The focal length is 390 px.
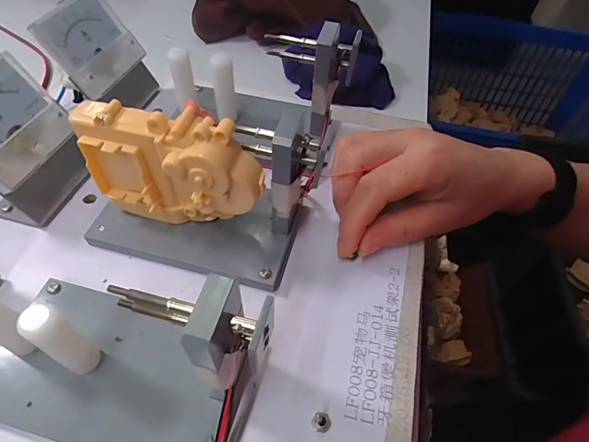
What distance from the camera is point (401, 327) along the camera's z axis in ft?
0.711

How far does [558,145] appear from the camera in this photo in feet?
2.991

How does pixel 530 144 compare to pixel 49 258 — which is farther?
pixel 530 144

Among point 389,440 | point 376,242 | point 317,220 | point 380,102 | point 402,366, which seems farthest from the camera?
point 380,102

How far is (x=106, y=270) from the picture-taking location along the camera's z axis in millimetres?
232

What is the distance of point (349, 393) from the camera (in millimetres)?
194

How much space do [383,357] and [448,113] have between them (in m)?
1.479

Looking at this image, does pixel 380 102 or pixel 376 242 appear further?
pixel 380 102

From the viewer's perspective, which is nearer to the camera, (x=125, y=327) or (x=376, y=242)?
(x=125, y=327)

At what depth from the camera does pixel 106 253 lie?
0.238 meters

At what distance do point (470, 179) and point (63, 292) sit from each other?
24.0cm

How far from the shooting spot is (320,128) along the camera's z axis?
291 mm

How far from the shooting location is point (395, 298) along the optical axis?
227 millimetres

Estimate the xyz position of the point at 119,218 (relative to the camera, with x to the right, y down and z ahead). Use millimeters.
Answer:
(-109, -1, 243)

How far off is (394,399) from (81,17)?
0.322 meters

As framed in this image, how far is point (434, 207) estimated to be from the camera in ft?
0.781

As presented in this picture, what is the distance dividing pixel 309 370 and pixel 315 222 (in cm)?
9.7

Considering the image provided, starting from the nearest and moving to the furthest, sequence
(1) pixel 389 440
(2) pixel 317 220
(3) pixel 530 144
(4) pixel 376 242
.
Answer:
(1) pixel 389 440, (4) pixel 376 242, (2) pixel 317 220, (3) pixel 530 144

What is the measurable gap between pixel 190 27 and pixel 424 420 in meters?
0.528

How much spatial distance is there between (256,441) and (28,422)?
102 millimetres

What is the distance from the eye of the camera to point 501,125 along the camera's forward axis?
1.609 m

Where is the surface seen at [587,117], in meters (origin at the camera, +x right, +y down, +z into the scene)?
(1.005, -0.356, 1.337)

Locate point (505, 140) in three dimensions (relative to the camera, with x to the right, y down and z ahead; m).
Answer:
(0.527, -0.199, 0.971)
